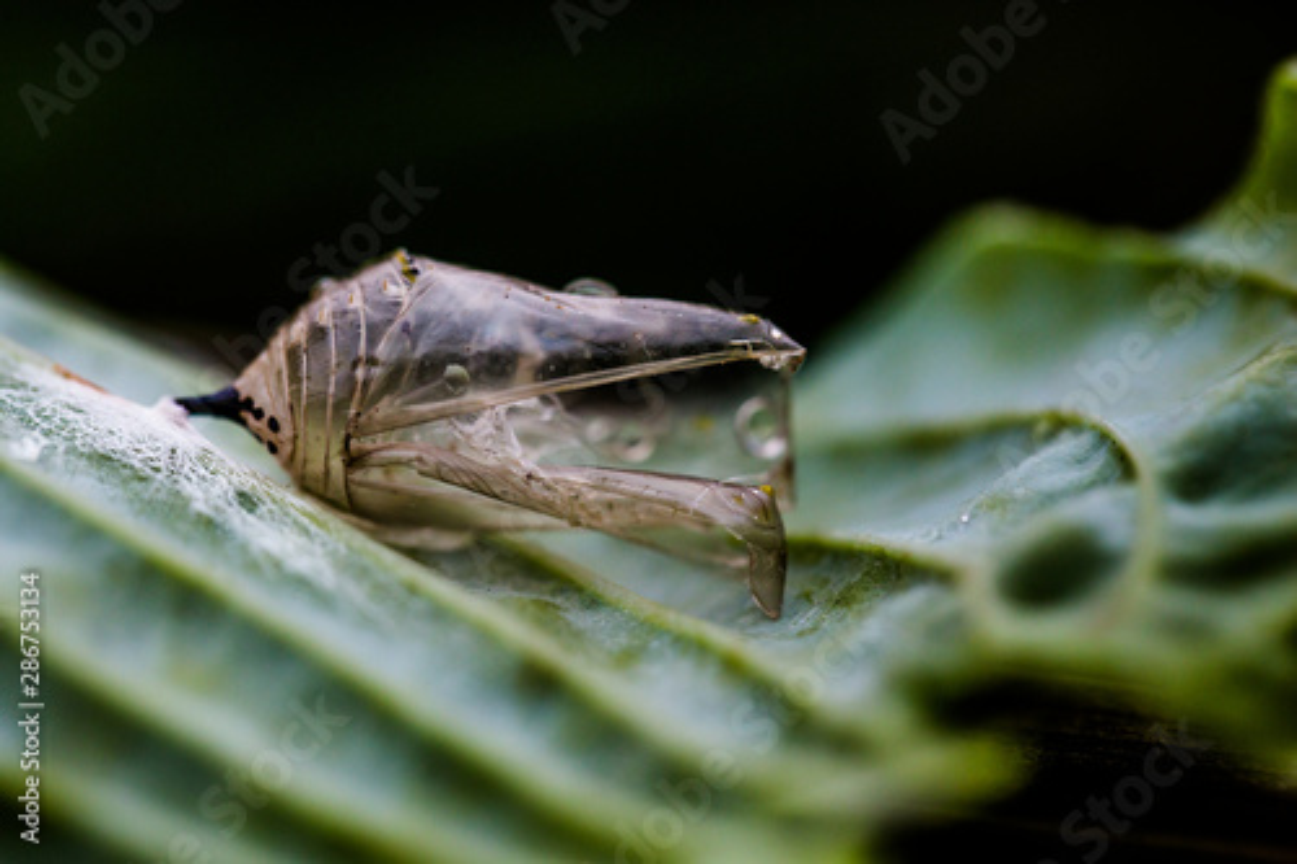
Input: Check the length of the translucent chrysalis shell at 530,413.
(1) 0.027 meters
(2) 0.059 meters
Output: (1)
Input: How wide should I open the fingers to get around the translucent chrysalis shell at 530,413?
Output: 0.010 meters
